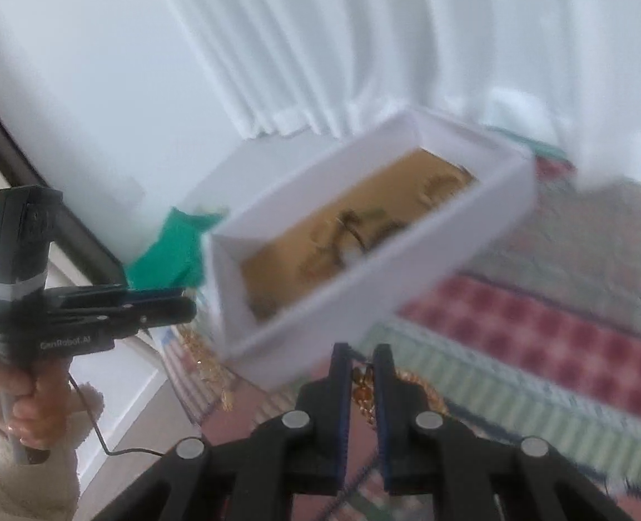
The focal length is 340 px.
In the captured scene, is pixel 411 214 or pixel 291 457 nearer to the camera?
pixel 291 457

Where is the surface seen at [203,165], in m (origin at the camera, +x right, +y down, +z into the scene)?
(-0.428, -0.337, 1.155)

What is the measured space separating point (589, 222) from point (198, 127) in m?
1.16

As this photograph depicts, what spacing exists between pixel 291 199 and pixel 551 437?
1.810 ft

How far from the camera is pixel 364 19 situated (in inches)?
21.77

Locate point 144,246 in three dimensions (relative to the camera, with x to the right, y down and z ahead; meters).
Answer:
(-0.631, -0.049, 1.109)

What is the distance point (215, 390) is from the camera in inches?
19.05

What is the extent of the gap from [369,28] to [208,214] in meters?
0.61

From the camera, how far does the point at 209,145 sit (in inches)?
45.01

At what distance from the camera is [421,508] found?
260 millimetres

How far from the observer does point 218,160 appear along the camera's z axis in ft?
3.89

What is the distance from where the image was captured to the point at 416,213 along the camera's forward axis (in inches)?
20.88

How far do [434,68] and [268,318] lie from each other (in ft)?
1.82

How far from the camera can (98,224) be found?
976mm

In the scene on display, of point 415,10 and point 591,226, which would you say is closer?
point 591,226

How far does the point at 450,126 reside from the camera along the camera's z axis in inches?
19.67
